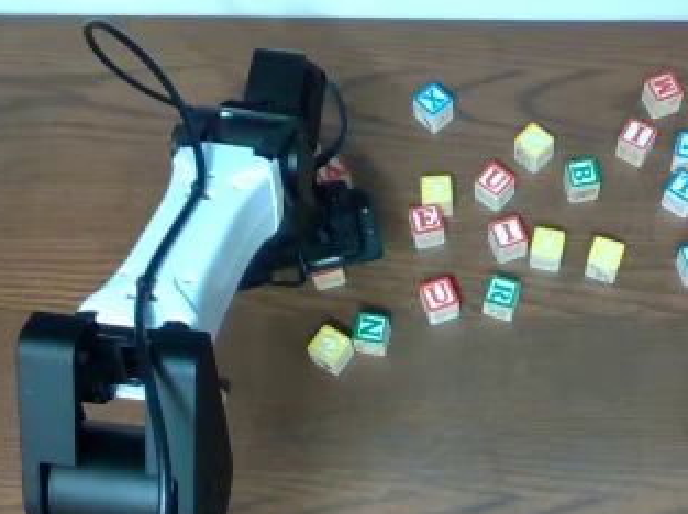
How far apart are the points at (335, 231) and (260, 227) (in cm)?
19.9
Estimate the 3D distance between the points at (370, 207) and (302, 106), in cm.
13.2
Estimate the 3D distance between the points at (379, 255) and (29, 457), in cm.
39.5
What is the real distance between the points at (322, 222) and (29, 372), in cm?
34.8
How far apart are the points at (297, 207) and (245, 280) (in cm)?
14.2
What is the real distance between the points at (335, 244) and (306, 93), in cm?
13.3
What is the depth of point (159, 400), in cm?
50.0
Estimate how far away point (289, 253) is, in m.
0.815
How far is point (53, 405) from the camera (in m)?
0.505
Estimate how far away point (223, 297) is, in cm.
59.0
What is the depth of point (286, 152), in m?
0.664
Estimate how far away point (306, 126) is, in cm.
75.0
